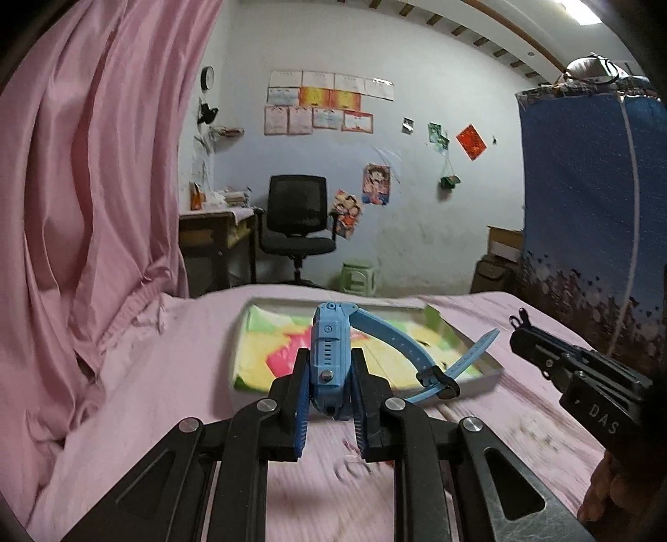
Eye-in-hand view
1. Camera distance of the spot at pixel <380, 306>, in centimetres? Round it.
About 50 cm.
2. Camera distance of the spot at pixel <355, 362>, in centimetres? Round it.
About 10 cm.
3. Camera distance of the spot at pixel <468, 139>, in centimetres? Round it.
About 207 cm.
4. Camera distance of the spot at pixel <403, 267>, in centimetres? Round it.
About 238 cm.
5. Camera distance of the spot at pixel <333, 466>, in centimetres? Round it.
About 18 cm.
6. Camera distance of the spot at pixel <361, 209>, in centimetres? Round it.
About 215 cm.
